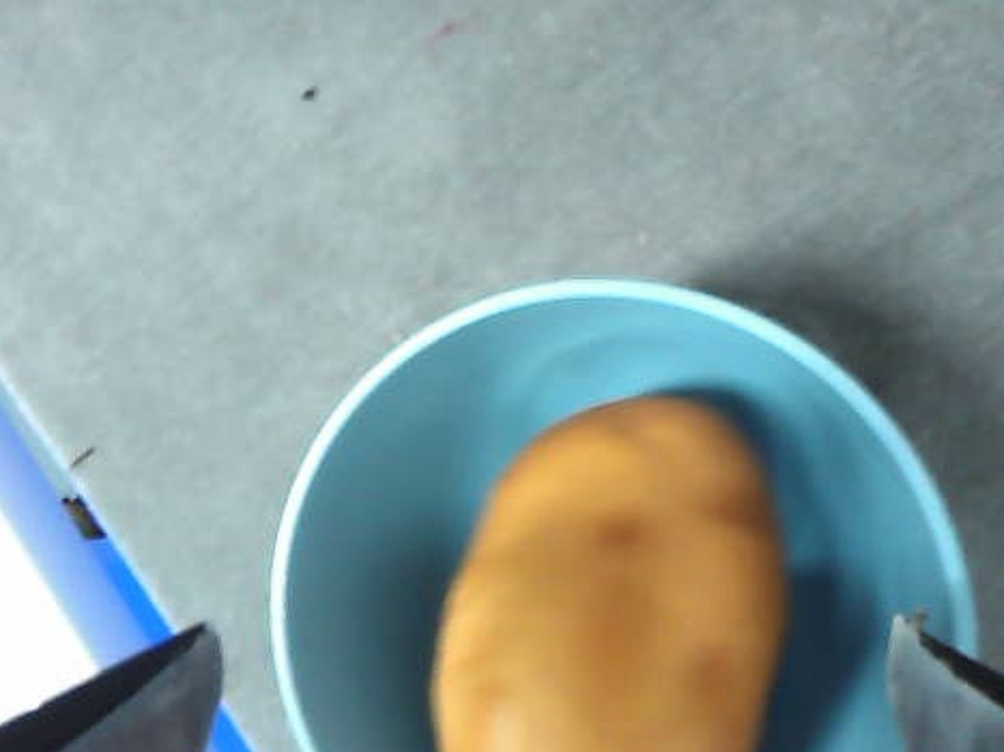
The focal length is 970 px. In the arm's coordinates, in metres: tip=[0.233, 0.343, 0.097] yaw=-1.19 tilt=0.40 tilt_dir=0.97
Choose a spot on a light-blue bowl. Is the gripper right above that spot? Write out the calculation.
Light-blue bowl: at (373, 591)
Spot straight below the gripper: (596, 621)
Error right in the image ≈ -0.051 m
Error up in the image ≈ -0.003 m
Image right, in the arm's axes = (cos(yaw), sin(yaw)) = (cos(-1.19), sin(-1.19)) = (0.372, -0.928)
Image up, in the arm's axes = (-sin(yaw), cos(yaw)) = (0.928, 0.372)
Move = error right × image right + error up × image up = -0.051 × (0.372, -0.928) + (-0.003) × (0.928, 0.372) = (-0.022, 0.046) m
Goal = tip + move = (0.233, 0.343) + (-0.022, 0.046) = (0.211, 0.389) m
Length of the move = √((-0.022)² + 0.046²) = 0.051 m
Lined up (within 0.02 m)? 0.051 ≥ 0.02, so no
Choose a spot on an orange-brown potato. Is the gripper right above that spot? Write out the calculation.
Orange-brown potato: at (611, 641)
Spot straight below the gripper: (596, 621)
Error right in the image ≈ 0.002 m
Error up in the image ≈ -0.003 m
Image right, in the arm's axes = (cos(yaw), sin(yaw)) = (cos(-1.19), sin(-1.19)) = (0.372, -0.928)
Image up, in the arm's axes = (-sin(yaw), cos(yaw)) = (0.928, 0.372)
Move = error right × image right + error up × image up = 0.002 × (0.372, -0.928) + (-0.003) × (0.928, 0.372) = (-0.002, -0.003) m
Goal = tip + move = (0.233, 0.343) + (-0.002, -0.003) = (0.231, 0.340) m
Length of the move = √((-0.002)² + (-0.003)²) = 0.004 m
Lined up (within 0.02 m)? 0.004 < 0.02, so yes
